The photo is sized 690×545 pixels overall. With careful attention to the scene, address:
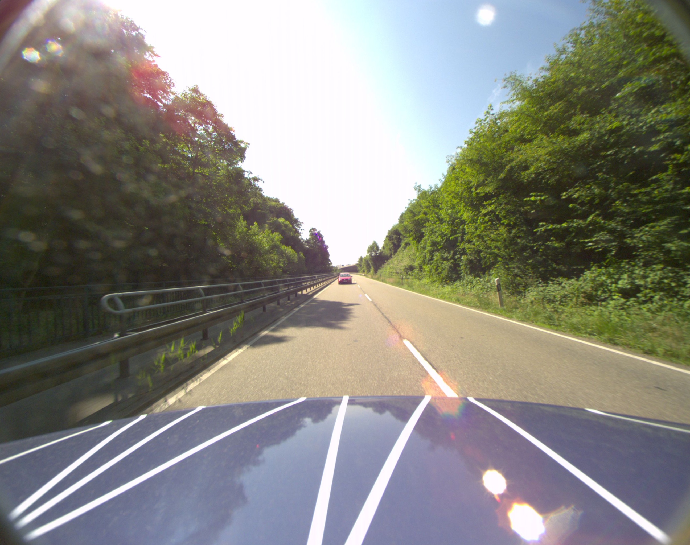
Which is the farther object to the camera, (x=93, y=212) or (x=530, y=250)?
(x=93, y=212)

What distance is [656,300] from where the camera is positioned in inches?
208

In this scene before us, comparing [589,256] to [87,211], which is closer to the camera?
[589,256]

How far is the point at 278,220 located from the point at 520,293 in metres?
61.6

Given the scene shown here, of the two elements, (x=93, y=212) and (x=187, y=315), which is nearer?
(x=187, y=315)

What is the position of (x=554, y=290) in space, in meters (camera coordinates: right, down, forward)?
(6.90, 0.51, 8.05)

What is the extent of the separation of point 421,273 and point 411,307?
493 inches

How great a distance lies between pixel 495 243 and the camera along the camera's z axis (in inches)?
451

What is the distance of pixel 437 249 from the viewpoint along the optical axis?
17697 mm

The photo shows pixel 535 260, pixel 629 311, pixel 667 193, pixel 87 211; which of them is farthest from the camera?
pixel 87 211

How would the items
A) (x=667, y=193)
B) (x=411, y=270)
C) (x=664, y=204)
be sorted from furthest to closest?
(x=411, y=270), (x=664, y=204), (x=667, y=193)

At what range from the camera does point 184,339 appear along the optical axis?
14.3 feet

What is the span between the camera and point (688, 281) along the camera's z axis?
5.05 m

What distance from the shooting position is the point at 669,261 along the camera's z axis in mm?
5280

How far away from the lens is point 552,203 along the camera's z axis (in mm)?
7274

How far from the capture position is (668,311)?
5066 mm

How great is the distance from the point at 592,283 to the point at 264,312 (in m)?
10.5

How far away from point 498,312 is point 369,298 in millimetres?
7656

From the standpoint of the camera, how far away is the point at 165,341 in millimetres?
3840

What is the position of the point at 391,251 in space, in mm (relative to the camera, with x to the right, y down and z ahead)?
(10075, -5350, 54487)

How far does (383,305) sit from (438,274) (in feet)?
23.0

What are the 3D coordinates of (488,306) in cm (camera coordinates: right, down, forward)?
(518, 116, 882)

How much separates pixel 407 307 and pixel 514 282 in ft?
14.2
